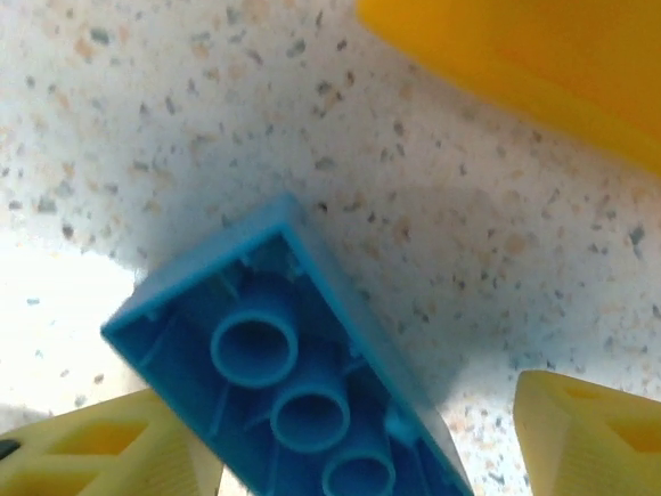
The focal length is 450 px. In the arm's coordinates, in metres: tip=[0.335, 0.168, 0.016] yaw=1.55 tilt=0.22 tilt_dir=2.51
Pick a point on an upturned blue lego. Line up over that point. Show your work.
Upturned blue lego: pixel (296, 393)
Going straight down, the gripper lands at: (373, 392)
Error right in the image ≈ -0.014 m
Error up in the image ≈ 0.013 m
Image right, in the arm's axes = (cos(yaw), sin(yaw)) = (cos(1.55), sin(1.55)) = (0.021, 1.000)
Image up, in the arm's axes = (-sin(yaw), cos(yaw)) = (-1.000, 0.021)
Move = error right × image right + error up × image up = -0.014 × (0.021, 1.000) + 0.013 × (-1.000, 0.021) = (-0.013, -0.014) m
New position = tip + move = (0.335, 0.168) + (-0.013, -0.014) = (0.322, 0.154) m
Length of the move = √((-0.013)² + (-0.014)²) = 0.019 m
Lined up before moving (within 0.02 m)? 0.019 < 0.02, so yes
